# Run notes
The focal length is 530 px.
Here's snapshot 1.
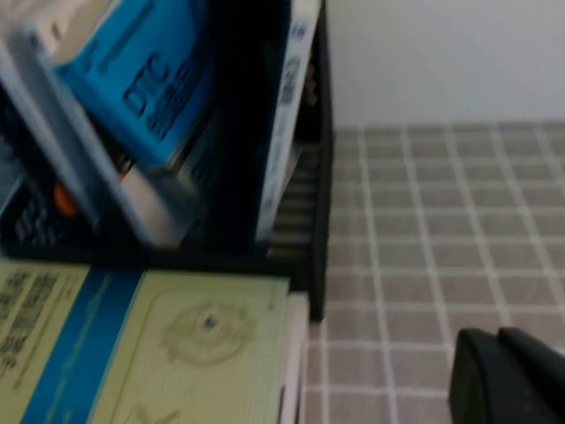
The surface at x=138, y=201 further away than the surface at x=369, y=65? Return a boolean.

false

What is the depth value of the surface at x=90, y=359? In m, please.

0.362 m

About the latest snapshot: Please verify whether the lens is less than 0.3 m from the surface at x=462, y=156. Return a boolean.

false

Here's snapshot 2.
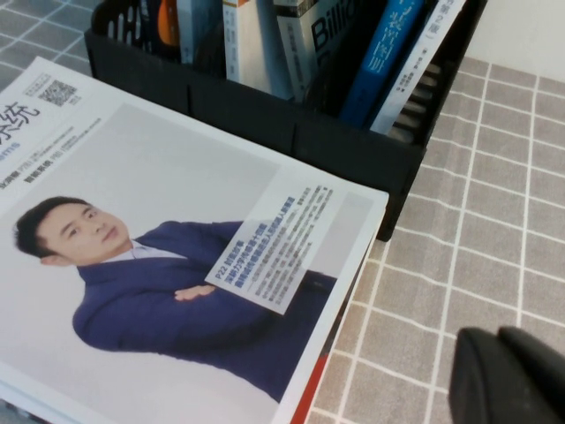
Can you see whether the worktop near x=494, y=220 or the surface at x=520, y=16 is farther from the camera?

the surface at x=520, y=16

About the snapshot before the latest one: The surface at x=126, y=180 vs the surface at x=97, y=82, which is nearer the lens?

the surface at x=97, y=82

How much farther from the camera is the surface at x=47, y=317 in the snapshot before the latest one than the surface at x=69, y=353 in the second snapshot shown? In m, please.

0.110 m

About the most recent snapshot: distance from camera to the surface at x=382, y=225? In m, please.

0.390 m

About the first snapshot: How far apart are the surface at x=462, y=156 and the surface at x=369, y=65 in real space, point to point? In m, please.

0.140 m

